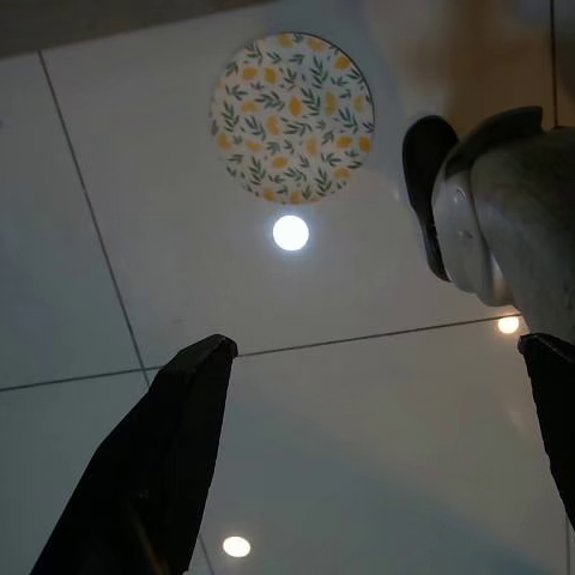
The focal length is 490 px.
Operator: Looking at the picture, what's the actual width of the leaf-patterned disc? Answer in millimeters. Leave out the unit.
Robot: 195
